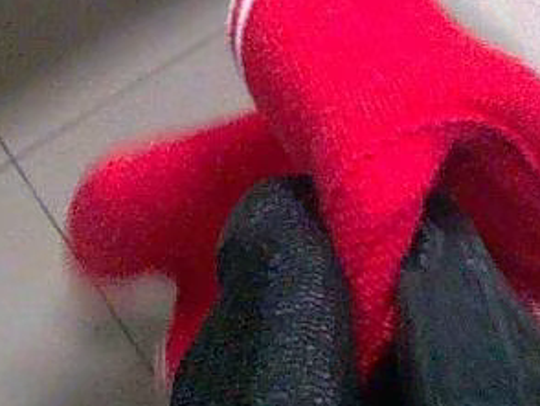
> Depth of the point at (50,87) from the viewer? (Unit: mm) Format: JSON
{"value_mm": 907}
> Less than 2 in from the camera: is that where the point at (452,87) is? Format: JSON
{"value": false}
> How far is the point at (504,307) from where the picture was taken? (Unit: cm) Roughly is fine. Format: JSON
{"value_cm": 6}
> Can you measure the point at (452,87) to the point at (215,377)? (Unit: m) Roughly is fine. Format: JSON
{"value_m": 0.04}
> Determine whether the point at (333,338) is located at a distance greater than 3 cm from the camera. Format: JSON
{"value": true}
